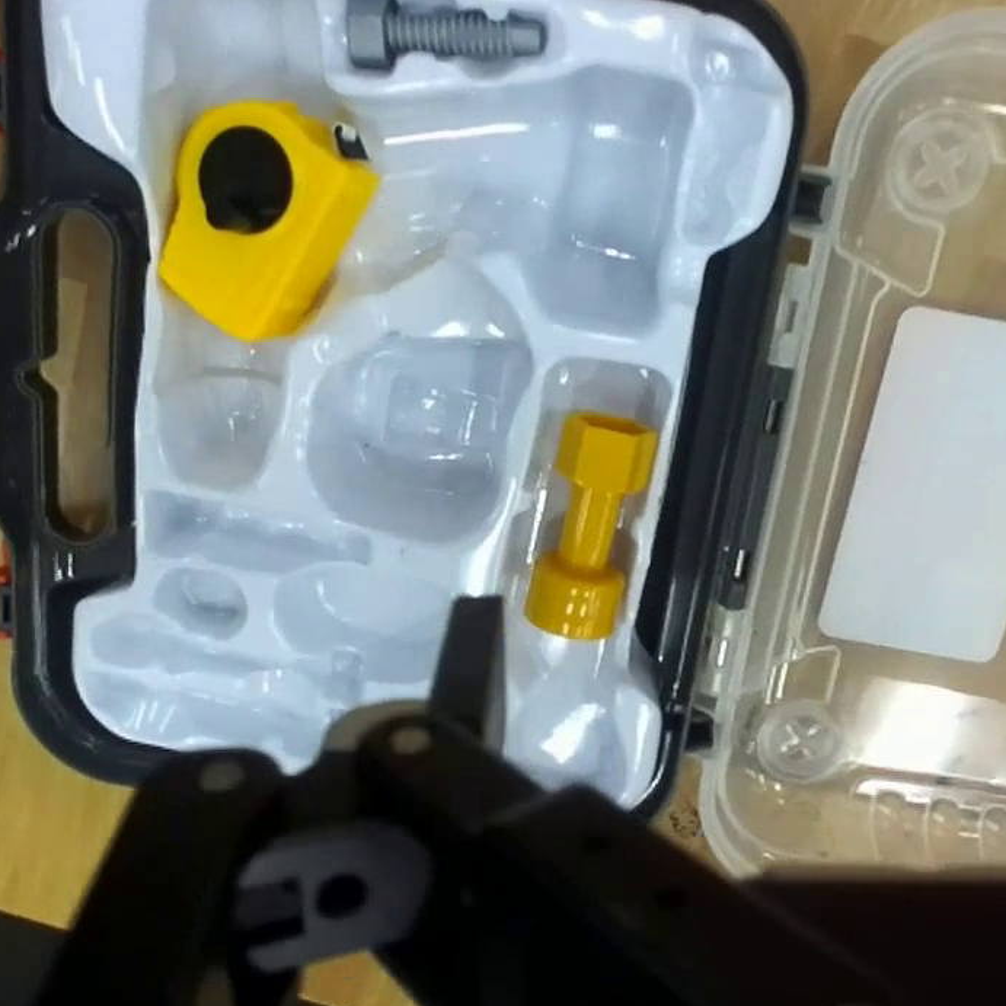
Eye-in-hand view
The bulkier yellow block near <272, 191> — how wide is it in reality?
4.9 cm.
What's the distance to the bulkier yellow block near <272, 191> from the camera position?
29.9 cm.
